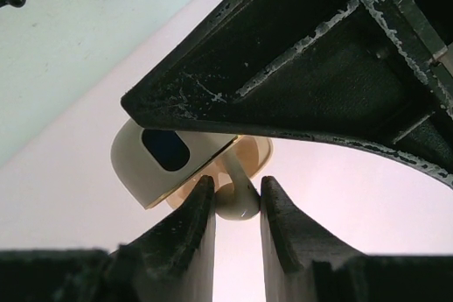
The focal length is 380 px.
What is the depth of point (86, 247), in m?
0.74
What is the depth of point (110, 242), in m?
0.75
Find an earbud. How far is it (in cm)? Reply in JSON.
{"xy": [237, 197], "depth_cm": 14.0}
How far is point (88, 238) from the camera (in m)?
0.74
